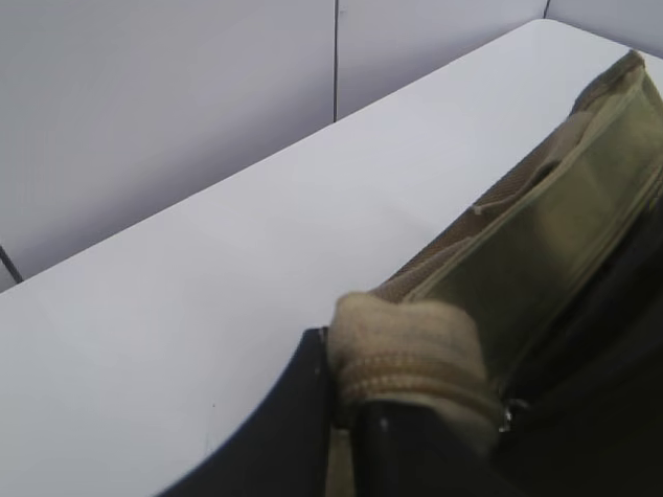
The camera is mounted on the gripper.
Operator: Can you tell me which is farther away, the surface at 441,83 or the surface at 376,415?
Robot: the surface at 441,83
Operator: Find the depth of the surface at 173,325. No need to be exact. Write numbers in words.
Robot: thirty-seven centimetres
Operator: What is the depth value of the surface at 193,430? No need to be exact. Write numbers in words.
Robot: thirty-two centimetres
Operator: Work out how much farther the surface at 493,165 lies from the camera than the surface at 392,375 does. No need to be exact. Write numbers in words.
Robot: forty centimetres
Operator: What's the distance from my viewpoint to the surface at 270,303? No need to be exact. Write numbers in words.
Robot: thirty-nine centimetres
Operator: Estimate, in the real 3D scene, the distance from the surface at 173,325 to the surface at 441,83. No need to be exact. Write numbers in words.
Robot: forty-one centimetres
